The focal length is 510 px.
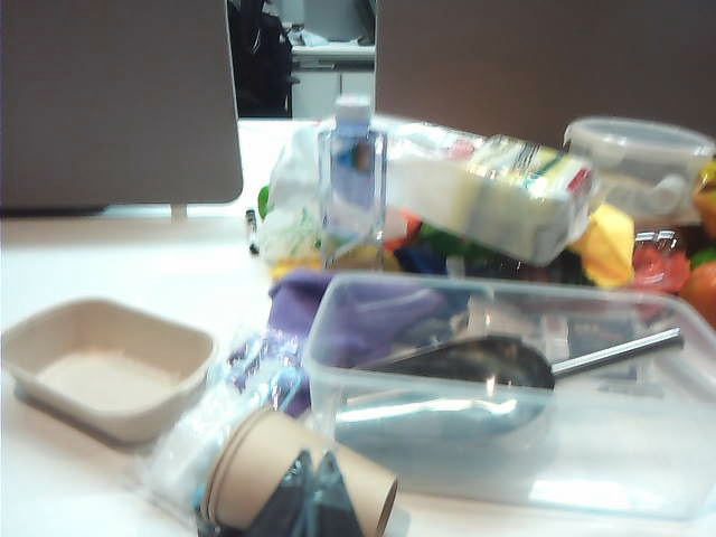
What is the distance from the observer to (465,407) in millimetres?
311

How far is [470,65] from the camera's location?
719 mm

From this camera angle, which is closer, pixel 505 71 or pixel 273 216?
pixel 273 216

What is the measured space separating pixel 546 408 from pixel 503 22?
580 mm

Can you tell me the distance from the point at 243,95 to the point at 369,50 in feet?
3.117

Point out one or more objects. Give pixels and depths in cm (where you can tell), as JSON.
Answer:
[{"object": "scoop", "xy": [470, 382]}, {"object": "shallow beige tray", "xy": [106, 363], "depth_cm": 47.1}]

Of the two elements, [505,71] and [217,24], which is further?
[505,71]

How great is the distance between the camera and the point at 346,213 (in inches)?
19.02

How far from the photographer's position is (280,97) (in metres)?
3.160

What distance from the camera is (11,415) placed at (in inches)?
16.13

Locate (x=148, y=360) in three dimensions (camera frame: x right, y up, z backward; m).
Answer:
(-0.202, -0.084, -0.469)

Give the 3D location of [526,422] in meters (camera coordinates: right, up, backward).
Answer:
(0.097, -0.093, -0.311)

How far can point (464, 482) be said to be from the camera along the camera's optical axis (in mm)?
349

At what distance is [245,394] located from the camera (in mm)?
385

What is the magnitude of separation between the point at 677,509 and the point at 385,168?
34.4 cm

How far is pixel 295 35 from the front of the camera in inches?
134.99

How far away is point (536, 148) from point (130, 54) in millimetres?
519

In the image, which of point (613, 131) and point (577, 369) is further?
point (613, 131)
